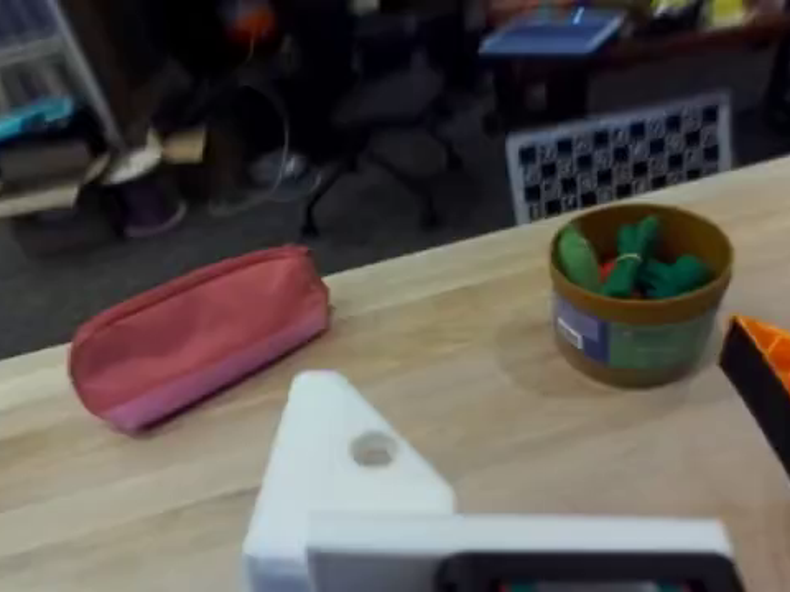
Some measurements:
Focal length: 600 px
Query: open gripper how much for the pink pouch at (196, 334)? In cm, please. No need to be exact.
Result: ~11 cm.
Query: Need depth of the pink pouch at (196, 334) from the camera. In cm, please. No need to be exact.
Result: ~55 cm.
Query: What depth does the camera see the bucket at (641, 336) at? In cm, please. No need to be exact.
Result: ~44 cm.
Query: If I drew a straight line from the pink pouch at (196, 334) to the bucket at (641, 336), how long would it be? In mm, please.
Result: ~390 mm.
